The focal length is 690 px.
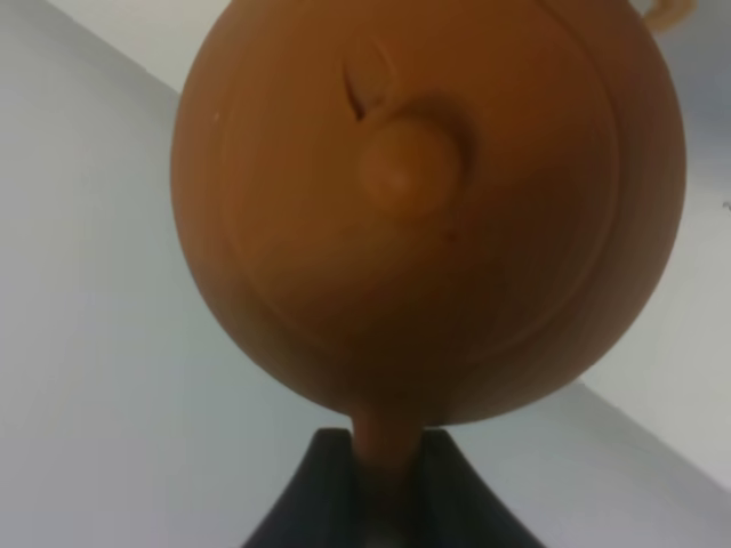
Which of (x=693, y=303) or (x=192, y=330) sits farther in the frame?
(x=192, y=330)

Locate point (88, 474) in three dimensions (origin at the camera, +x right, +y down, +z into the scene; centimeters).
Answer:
(-15.6, 10.8, 38.6)

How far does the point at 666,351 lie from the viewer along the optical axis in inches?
13.28

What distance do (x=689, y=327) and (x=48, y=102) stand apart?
408 millimetres

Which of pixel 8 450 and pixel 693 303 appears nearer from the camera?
pixel 693 303

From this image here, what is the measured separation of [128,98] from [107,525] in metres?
0.272

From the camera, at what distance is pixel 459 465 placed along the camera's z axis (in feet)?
0.339

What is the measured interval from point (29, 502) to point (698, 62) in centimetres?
37.6

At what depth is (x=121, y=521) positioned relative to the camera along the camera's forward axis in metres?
0.382

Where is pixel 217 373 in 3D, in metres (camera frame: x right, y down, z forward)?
(-0.093, 0.058, 0.418)

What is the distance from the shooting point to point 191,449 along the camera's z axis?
0.401 metres

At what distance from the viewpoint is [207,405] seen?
41.1cm

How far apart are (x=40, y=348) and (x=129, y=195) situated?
0.109 metres

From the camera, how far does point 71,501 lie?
38.0cm

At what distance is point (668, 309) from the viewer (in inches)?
12.24

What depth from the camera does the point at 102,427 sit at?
15.56 inches

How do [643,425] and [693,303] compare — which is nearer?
[693,303]
